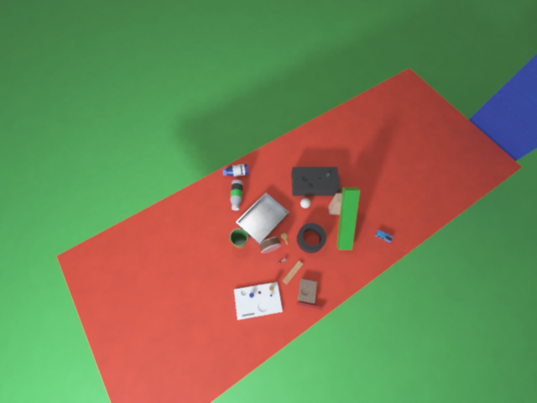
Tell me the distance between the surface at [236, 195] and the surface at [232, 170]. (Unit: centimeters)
12.3 cm
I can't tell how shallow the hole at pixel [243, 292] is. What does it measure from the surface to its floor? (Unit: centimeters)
0.6 cm
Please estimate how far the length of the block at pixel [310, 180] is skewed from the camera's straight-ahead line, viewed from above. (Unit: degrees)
85 degrees
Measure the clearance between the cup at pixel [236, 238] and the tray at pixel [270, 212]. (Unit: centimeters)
1.7 cm
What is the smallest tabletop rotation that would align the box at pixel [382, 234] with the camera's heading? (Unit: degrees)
68 degrees
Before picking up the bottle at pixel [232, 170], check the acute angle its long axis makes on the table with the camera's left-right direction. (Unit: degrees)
9 degrees
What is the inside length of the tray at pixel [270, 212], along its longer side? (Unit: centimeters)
17.5 cm
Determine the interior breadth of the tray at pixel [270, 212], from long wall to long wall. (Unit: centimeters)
12.5 cm
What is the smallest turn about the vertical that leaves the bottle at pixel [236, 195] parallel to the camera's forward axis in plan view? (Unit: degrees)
3 degrees
